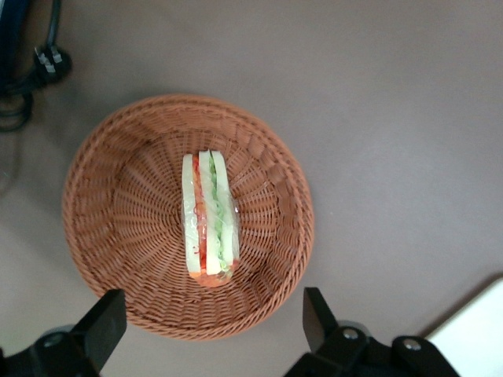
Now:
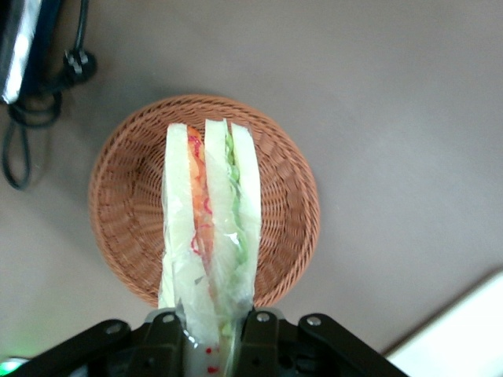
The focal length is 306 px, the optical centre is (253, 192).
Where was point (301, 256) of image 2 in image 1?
[295, 266]
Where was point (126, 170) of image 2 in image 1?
[104, 176]
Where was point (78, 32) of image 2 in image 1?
[50, 28]
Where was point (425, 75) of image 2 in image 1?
[419, 73]
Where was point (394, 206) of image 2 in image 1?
[391, 211]
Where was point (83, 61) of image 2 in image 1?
[56, 59]
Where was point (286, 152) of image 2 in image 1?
[277, 156]
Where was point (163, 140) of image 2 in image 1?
[145, 144]
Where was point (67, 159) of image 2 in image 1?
[40, 166]
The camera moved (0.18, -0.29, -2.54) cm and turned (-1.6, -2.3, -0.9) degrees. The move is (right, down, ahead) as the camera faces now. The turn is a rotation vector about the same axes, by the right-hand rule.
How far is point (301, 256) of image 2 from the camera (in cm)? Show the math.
In image 1: (295, 266)
Lens distortion: small
Corrected for the turn = (295, 266) rotated by (1.6, 2.3, 0.9) degrees = (306, 258)
Parallax in x = 306 - 301 = 5 px, too small to triangulate
Depth by eye ≈ 37.4 cm
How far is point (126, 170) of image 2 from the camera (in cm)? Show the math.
In image 1: (104, 176)
Lens distortion: small
Corrected for the turn = (104, 176) rotated by (1.6, 2.3, 0.9) degrees = (119, 166)
Parallax in x = 119 - 126 = -7 px, too small to triangulate
Depth by eye ≈ 40.3 cm
